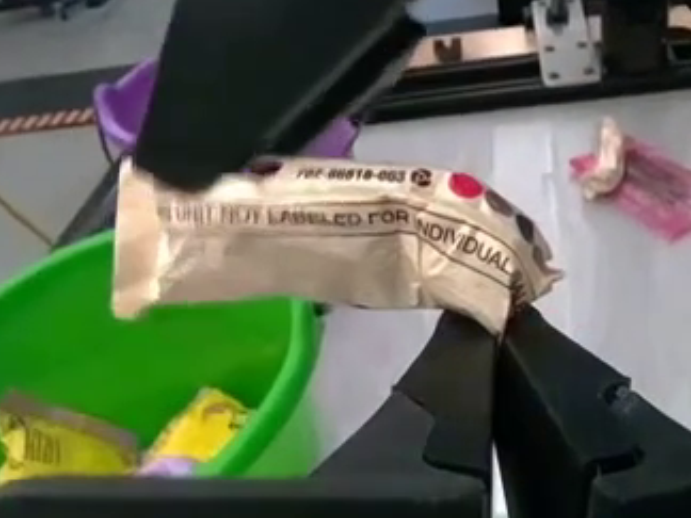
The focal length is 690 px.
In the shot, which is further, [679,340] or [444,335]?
[679,340]

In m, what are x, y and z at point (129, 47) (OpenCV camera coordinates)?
(-1.006, -0.996, 3.341)

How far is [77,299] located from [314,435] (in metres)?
0.13

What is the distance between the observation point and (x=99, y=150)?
2684 mm

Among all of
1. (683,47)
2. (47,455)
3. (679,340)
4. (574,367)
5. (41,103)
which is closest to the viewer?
(574,367)

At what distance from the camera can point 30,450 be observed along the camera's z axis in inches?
12.03

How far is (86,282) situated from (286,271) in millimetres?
263

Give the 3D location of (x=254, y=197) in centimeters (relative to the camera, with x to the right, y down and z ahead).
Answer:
(-1.3, -0.9, 10.1)

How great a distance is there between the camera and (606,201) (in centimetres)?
46.9

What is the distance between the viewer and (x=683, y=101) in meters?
0.54

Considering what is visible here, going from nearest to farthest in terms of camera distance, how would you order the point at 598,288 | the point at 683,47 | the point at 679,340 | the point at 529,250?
the point at 529,250, the point at 679,340, the point at 598,288, the point at 683,47

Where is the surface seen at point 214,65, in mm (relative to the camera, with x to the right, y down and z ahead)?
(-18, -27, 98)

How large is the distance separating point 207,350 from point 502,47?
0.47 m

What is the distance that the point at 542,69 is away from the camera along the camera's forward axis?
59.4 centimetres

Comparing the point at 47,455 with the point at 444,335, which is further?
the point at 47,455

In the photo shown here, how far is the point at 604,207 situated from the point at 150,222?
417 millimetres

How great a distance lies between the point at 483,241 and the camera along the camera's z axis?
9.7 cm

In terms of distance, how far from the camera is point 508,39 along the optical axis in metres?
0.69

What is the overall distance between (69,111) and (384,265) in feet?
10.20

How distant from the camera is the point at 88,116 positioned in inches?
113.05

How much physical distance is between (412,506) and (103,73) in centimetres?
342.6

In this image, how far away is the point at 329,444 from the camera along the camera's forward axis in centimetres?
38.2

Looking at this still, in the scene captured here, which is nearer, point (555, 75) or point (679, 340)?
point (679, 340)
